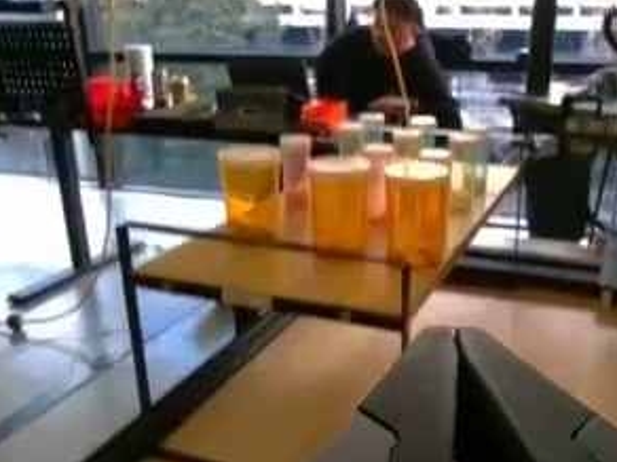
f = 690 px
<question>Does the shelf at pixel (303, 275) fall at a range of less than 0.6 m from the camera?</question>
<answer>Yes.</answer>
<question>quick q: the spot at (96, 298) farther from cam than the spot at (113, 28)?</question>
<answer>No.</answer>
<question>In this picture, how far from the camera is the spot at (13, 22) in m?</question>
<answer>2.53</answer>
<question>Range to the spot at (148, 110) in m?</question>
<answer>2.71</answer>
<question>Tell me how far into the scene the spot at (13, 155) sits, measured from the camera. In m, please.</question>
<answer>4.49</answer>
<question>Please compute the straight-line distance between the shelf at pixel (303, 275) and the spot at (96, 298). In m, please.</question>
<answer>2.55</answer>
